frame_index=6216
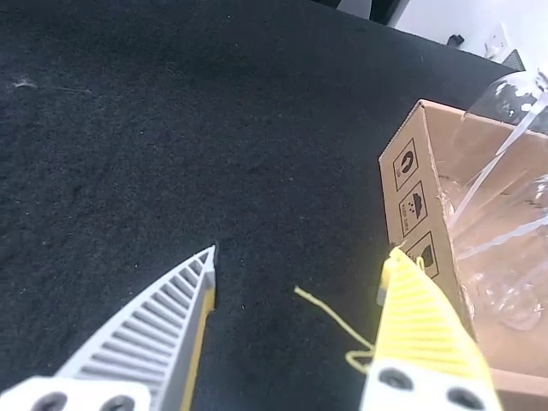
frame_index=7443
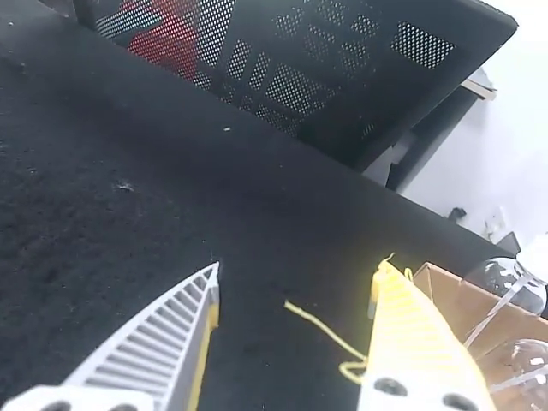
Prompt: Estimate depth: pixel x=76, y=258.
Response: Looks like 23.3 centimeters.

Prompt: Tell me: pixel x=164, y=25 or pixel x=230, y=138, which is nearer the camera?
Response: Pixel x=230, y=138 is nearer the lens.

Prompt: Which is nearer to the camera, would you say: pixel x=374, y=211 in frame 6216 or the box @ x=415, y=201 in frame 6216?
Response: The box @ x=415, y=201 in frame 6216, I think.

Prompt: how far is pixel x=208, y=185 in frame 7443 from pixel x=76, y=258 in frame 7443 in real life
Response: approx 12.4 centimeters

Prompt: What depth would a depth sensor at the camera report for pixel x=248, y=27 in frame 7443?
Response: It's roughly 46.1 centimeters from the lens.

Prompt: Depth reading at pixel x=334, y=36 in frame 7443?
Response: 42.6 centimeters, roughly.

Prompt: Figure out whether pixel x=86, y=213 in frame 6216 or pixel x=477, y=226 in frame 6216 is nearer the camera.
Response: Pixel x=86, y=213 in frame 6216 sits closer.

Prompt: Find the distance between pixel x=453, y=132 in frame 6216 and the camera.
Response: The depth is 22.8 centimeters.

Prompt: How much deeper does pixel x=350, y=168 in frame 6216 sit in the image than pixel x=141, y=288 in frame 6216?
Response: Pixel x=350, y=168 in frame 6216 is 7.7 centimeters farther back.

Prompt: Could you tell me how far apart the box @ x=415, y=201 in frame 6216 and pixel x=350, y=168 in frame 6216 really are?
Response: Roughly 6.1 centimeters in a straight line.

